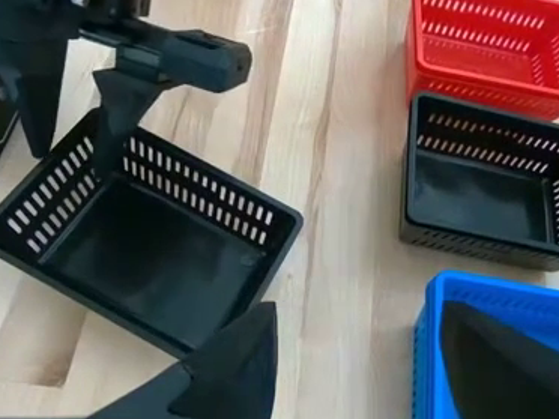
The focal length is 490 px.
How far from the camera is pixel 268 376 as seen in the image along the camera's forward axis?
0.296 ft

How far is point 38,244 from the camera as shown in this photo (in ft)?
1.06

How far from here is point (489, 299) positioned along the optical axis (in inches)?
11.70

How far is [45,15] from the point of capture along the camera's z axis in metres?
0.23

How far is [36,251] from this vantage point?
1.058 feet

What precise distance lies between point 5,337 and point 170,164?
145 millimetres

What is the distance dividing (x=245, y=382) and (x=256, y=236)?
0.27 metres

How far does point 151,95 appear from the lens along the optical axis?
27.8 centimetres

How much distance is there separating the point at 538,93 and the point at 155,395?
1.290ft

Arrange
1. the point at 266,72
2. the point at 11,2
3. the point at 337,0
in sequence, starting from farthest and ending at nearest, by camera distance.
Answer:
1. the point at 337,0
2. the point at 266,72
3. the point at 11,2

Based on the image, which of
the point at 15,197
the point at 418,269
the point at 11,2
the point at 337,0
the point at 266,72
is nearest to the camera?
the point at 11,2

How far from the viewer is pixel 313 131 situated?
405mm

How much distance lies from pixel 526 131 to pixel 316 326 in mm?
222

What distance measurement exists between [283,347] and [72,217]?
0.17 metres

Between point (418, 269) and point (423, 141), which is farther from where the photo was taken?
point (423, 141)

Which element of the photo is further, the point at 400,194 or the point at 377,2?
the point at 377,2

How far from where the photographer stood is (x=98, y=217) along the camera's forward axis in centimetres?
34.7

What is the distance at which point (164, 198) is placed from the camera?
357mm

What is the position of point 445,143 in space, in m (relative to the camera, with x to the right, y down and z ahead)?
(0.134, -0.053, 0.389)

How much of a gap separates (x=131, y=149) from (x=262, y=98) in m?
0.13

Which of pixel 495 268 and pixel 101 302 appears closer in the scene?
pixel 101 302

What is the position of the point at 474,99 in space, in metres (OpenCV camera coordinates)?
(0.158, -0.089, 0.390)

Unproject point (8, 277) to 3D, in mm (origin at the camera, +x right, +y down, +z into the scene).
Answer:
(-172, 44, 322)
